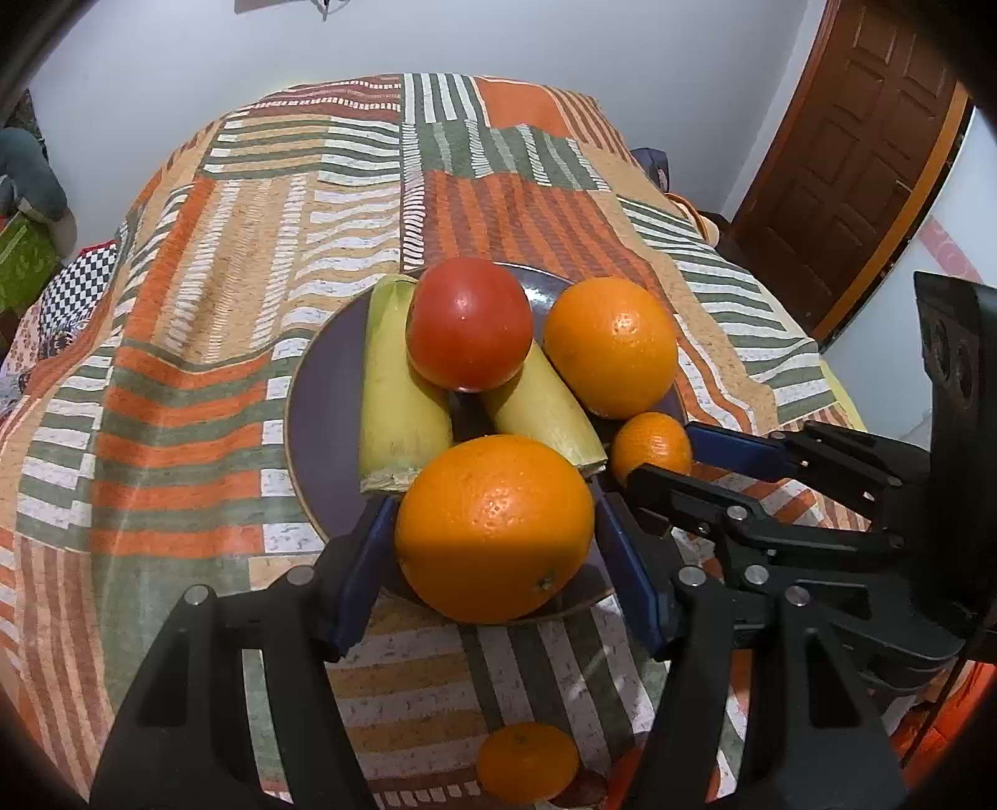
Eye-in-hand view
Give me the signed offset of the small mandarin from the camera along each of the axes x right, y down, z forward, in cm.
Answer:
(6.2, 1.8, 14.7)
